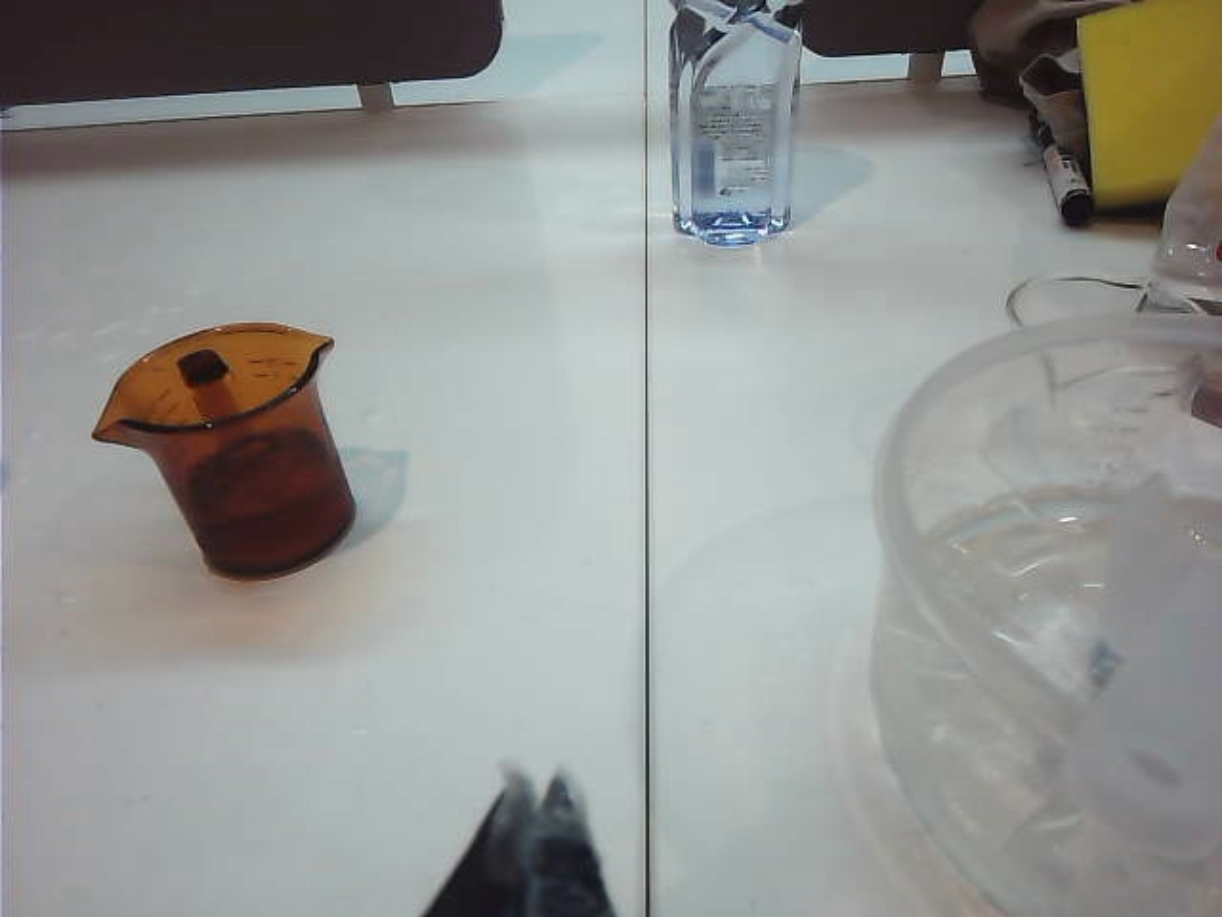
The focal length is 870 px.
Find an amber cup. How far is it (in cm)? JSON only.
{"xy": [239, 449], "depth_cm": 25.1}
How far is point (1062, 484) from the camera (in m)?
0.28
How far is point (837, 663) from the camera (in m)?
0.24
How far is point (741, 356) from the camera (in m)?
0.36
